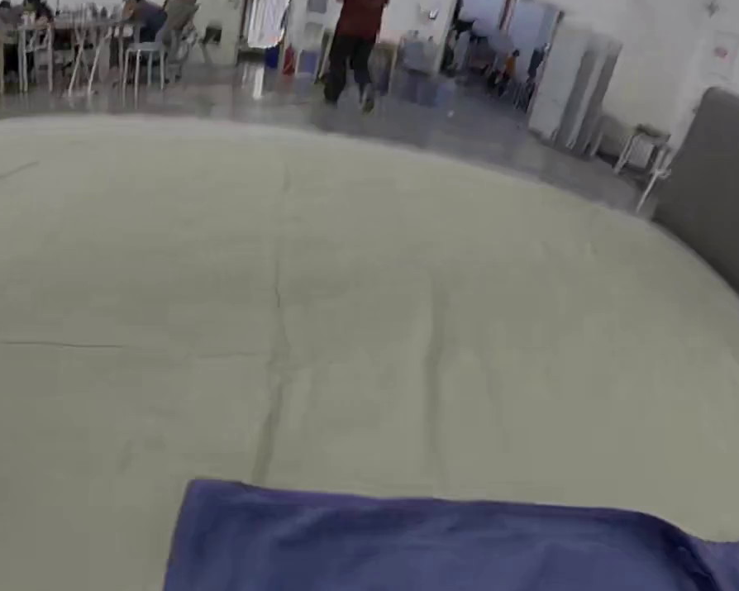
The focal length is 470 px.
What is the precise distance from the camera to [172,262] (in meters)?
0.469

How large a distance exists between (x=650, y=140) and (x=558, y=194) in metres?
5.555

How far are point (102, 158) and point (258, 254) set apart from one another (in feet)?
1.465

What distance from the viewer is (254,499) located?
25.3cm

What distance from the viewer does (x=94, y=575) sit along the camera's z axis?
0.621ft

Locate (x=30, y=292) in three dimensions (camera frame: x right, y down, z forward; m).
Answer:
(-0.327, -0.020, 0.382)

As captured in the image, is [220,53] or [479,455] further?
[220,53]

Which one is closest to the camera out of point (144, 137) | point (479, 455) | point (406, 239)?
point (479, 455)

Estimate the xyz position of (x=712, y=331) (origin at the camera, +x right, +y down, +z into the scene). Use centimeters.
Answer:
(62.6, 3.0, 71.7)

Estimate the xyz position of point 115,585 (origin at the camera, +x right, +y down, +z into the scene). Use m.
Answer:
(-0.135, 0.148, 0.189)

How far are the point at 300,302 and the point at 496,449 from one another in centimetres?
22.8

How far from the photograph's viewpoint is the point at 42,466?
0.775 ft

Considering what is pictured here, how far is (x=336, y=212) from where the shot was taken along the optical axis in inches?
26.41

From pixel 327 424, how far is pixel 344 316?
0.143 meters

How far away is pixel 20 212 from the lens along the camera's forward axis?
51.9 centimetres

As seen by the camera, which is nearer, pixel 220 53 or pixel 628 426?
pixel 628 426

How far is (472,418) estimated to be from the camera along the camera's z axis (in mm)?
369

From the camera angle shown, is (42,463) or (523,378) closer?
(42,463)

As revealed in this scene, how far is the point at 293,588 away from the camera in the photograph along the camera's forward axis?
213 millimetres

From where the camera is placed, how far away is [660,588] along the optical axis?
255 millimetres

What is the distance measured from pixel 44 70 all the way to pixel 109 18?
1.098m

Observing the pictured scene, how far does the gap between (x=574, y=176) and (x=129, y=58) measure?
187.13 inches

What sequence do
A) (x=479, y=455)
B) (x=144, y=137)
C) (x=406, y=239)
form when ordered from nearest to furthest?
1. (x=479, y=455)
2. (x=406, y=239)
3. (x=144, y=137)
